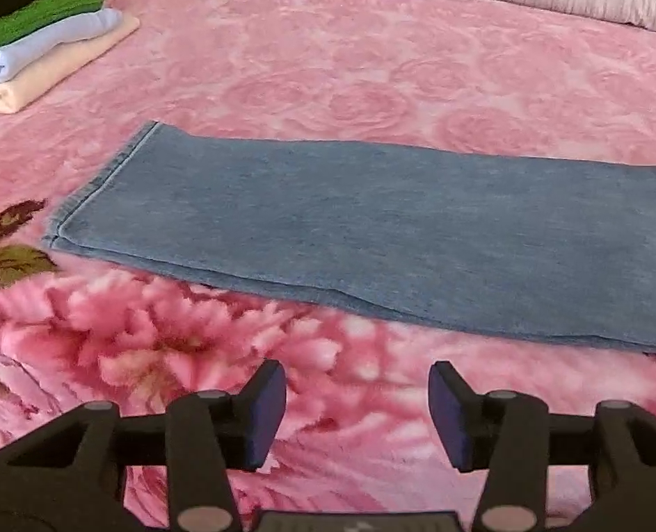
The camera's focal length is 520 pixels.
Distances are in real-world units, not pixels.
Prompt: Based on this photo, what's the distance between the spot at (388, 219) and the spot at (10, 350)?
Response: 278 millimetres.

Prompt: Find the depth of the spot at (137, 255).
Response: 342 millimetres.

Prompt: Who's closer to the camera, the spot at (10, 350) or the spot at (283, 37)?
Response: The spot at (10, 350).

